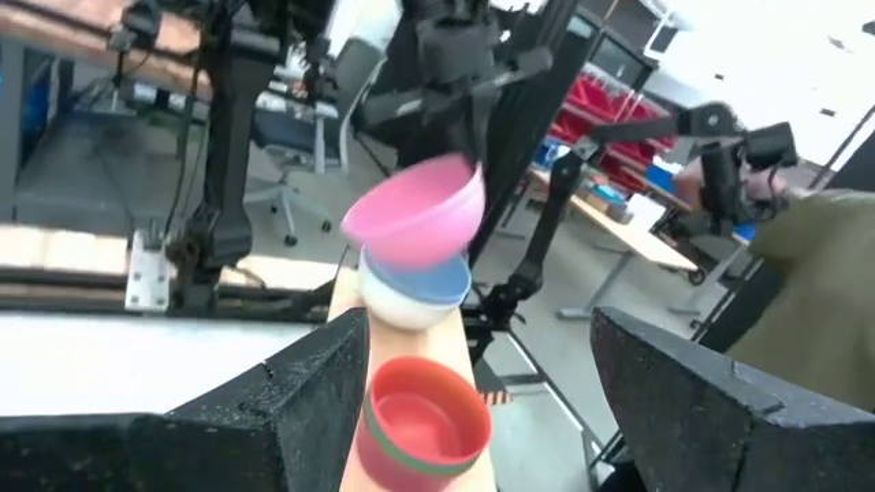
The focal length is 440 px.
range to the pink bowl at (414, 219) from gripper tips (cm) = 31.3
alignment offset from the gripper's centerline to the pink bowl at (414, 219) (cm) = 3.6 left / 5.9 down
